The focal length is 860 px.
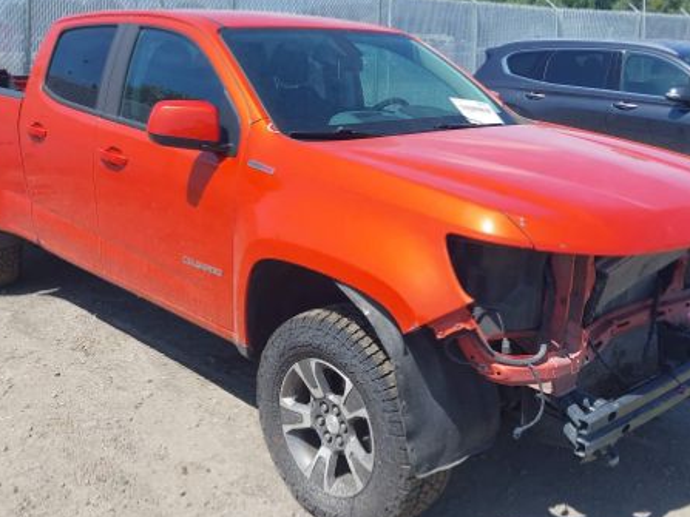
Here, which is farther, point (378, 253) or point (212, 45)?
point (212, 45)

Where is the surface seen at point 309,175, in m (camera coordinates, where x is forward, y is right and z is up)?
(3.23, -0.13, 0.32)

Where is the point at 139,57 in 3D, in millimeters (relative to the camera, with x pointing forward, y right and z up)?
(4254, -1029, 1006)

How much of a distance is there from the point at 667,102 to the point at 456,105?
5.13 meters

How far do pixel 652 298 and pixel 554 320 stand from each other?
764 millimetres

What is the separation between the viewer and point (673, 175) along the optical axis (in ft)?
10.9

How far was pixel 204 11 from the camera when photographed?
172 inches

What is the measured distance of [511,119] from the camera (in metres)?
4.31

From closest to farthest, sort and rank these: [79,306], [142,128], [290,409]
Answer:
[290,409], [142,128], [79,306]

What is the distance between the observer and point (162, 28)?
4.16m

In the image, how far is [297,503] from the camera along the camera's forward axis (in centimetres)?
347

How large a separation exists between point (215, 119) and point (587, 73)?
21.6ft

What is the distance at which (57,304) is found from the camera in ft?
18.6

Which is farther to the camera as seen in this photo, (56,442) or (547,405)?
(56,442)

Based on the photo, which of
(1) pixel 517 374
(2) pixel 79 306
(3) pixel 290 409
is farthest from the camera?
(2) pixel 79 306

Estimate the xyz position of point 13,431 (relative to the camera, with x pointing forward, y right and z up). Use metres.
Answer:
(3.97, -1.54, -0.80)

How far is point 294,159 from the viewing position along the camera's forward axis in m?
3.31

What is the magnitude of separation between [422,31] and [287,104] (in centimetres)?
1119

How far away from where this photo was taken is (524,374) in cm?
280

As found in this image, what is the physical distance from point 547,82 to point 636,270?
21.7ft

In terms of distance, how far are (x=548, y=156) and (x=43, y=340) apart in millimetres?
3204

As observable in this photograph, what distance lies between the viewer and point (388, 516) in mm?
3065

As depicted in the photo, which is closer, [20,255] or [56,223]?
[56,223]
